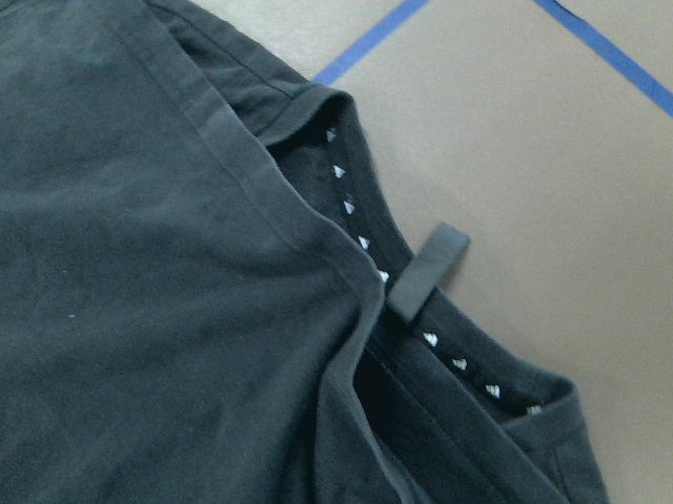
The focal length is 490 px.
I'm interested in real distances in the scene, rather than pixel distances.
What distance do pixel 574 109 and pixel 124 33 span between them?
0.791 ft

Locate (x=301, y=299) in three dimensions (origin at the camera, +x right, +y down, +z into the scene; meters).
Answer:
(-0.017, 0.024, 0.232)

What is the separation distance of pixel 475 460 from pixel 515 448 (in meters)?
0.017

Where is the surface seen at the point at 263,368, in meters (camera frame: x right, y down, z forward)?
(-0.035, 0.055, 0.228)

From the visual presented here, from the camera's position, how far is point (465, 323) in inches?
8.76

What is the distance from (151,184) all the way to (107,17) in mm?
100

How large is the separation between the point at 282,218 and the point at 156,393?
0.103 metres

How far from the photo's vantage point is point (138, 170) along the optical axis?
0.255 metres

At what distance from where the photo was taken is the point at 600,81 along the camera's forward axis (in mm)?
248

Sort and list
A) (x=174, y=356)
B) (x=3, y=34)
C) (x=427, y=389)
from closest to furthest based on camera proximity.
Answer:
(x=427, y=389) → (x=174, y=356) → (x=3, y=34)

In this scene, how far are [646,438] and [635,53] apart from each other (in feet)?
0.620

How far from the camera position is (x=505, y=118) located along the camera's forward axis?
25.0 centimetres

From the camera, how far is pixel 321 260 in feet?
0.754

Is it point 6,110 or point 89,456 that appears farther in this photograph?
point 6,110

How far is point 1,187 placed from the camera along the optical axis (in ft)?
0.886

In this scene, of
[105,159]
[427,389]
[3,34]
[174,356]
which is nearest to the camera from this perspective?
[427,389]

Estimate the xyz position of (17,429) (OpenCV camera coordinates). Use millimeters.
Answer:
(-157, 88, 237)

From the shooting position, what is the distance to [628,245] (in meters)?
0.231

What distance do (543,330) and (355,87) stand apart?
0.512ft

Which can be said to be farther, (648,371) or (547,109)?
(547,109)

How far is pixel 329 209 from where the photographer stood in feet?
0.811

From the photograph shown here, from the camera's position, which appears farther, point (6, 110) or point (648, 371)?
point (6, 110)

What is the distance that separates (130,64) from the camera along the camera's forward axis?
26.0 cm
